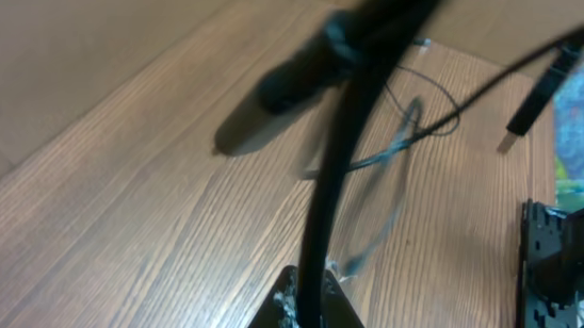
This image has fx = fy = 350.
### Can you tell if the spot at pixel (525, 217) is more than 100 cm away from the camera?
no

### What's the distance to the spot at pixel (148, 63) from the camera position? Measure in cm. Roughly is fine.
About 70 cm from the camera.

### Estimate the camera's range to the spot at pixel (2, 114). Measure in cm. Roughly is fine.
49 cm or so.

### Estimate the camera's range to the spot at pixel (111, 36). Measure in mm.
Roughly 597 mm.

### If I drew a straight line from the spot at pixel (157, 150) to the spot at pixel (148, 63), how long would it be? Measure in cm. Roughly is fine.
23 cm or so.

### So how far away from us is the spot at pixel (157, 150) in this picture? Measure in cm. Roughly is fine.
58 cm.

